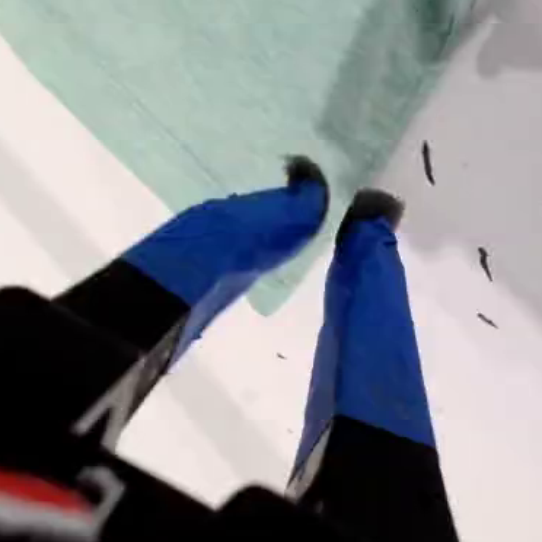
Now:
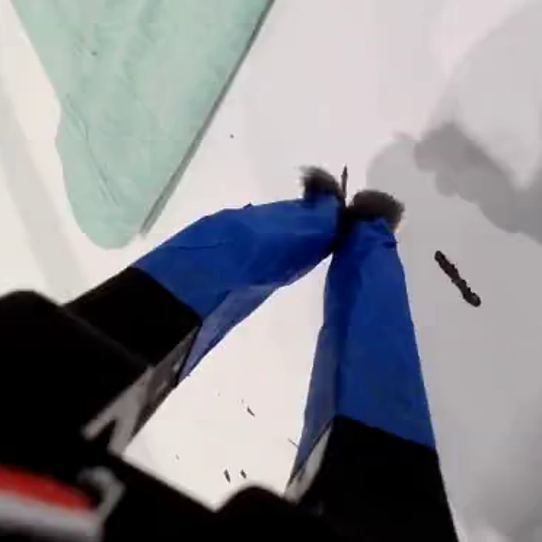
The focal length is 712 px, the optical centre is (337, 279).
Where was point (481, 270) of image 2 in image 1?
out of view
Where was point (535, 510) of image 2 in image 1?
out of view
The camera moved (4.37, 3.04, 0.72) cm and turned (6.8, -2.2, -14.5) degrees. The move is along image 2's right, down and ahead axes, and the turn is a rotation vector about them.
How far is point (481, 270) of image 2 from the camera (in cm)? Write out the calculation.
Same point in image 1: out of view, so can't triangulate
Depth ≈ 20.2 cm
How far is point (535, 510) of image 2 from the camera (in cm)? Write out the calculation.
Same point in image 1: out of view, so can't triangulate
Depth ≈ 20.0 cm
